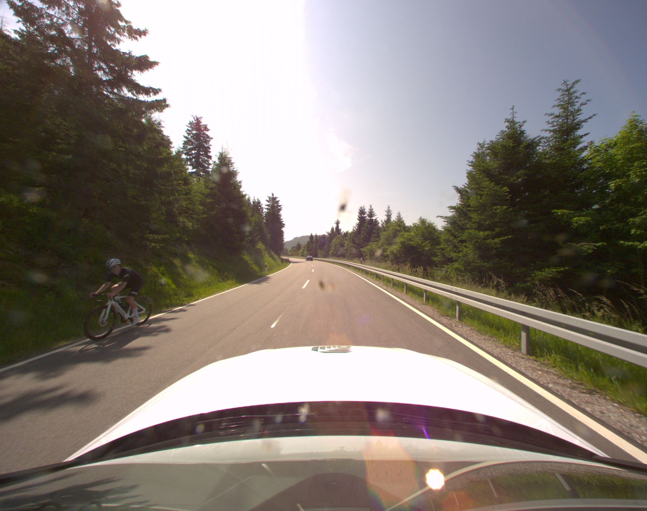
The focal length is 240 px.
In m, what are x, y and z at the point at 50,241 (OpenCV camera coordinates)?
(-9.49, -0.43, 8.27)

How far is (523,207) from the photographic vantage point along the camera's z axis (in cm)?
1162

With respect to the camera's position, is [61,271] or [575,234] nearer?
[61,271]

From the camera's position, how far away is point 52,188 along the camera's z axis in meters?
10.6

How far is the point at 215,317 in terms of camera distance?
626cm

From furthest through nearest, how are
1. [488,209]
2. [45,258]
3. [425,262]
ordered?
1. [425,262]
2. [488,209]
3. [45,258]

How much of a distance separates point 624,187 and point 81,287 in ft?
63.3

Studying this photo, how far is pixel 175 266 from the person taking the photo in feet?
42.9

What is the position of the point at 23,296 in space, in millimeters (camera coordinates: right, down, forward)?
(-7752, 1060, 6154)

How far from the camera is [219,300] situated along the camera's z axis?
30.0 feet

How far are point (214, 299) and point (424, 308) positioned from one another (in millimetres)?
7385

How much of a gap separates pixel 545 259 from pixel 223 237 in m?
21.7

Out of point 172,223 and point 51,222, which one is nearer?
point 51,222

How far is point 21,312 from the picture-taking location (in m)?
5.83

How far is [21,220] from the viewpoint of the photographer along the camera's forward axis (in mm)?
7778

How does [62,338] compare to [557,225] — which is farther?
[557,225]

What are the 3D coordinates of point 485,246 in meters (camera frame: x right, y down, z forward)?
(7.39, -0.37, 11.34)

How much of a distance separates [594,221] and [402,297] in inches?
337

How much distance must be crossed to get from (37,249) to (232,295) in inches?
247

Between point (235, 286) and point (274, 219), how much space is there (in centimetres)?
5123

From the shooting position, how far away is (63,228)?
869 centimetres

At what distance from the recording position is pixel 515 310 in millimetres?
4023

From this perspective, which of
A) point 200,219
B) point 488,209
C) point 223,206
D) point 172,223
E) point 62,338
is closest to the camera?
point 62,338
